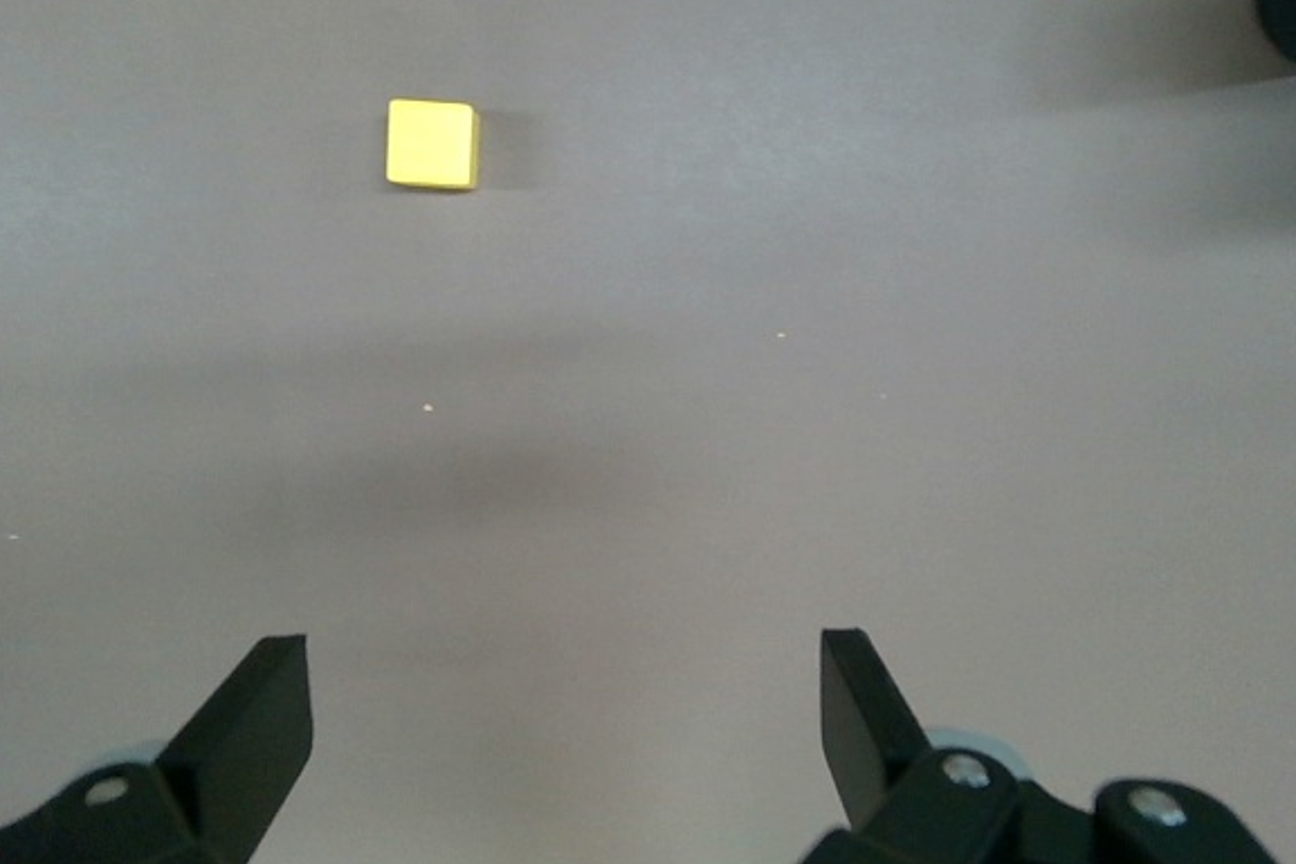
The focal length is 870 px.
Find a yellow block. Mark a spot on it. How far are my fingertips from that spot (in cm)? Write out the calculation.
Where the fingertips would meet: at (566, 647), depth: about 16.4 cm
Yellow block: at (430, 135), depth: about 52.7 cm
Ahead = object depth - fingertip depth = 52.7 - 16.4 = 36.3 cm
Right of the fingertips: about -10.6 cm
Down from the fingertips: about -17.8 cm
Total distance = sqrt(ahead^2 + right^2 + down^2) = sqrt(36.3^2 + (-10.6)^2 + (-17.8)^2) = 41.8 cm
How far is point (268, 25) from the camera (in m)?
0.57
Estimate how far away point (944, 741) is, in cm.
62.4
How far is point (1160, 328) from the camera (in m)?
0.58
